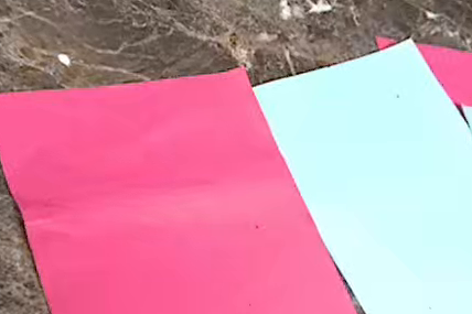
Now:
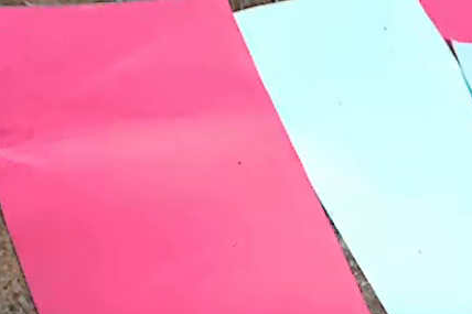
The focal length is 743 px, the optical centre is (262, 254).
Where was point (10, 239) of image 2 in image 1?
[46, 301]
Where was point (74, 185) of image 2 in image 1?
[104, 251]
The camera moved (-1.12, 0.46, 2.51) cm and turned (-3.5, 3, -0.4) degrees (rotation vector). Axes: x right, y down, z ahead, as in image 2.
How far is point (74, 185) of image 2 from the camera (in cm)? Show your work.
In image 1: (104, 251)
Lens distortion: small, but non-square pixels can throw off triangulation
Depth by eye ≈ 30.7 cm
